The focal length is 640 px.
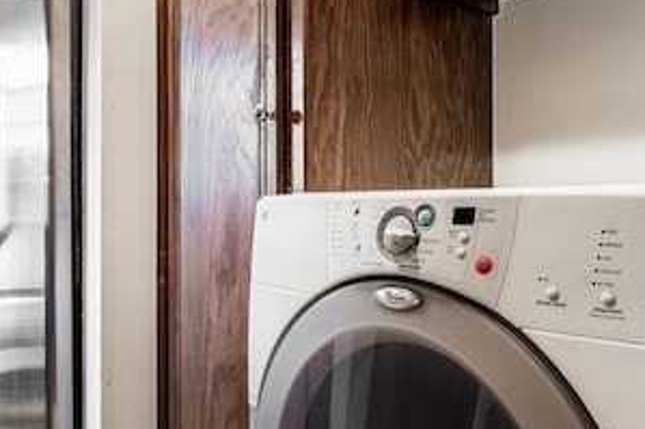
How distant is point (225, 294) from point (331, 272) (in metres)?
0.56

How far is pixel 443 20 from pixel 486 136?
32 cm

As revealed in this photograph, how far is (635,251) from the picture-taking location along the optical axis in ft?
2.31

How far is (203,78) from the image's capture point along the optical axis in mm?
1564

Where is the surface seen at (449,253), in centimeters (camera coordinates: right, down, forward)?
(16, 5, 85)

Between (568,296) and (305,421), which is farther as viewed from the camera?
(305,421)

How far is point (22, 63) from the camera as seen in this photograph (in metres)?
1.83

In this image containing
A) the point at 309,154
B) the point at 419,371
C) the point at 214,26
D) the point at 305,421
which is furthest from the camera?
the point at 214,26

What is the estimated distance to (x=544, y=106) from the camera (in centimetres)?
162

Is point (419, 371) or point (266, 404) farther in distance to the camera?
point (266, 404)

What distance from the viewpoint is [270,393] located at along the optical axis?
3.65ft

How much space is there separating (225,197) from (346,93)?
39cm

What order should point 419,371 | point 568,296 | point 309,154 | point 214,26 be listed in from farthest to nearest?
point 214,26, point 309,154, point 419,371, point 568,296

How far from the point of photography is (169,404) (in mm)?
1697

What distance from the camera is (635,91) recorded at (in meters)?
1.48

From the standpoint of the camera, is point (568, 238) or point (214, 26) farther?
point (214, 26)

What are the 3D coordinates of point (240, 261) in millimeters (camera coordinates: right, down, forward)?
(-195, 109, 1466)

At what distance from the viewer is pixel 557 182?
5.20 feet

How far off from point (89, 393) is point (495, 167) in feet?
4.04

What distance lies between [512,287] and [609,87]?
3.04 ft

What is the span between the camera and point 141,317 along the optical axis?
5.61ft

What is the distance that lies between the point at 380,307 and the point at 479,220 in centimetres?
19

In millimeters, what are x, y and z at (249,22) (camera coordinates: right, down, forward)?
(-169, -428, 1412)
